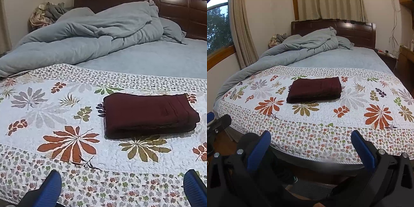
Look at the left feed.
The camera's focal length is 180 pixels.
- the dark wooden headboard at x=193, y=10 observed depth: 170 cm.
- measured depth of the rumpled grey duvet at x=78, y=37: 117 cm.
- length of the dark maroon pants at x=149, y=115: 31 cm.
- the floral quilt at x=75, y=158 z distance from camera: 46 cm.
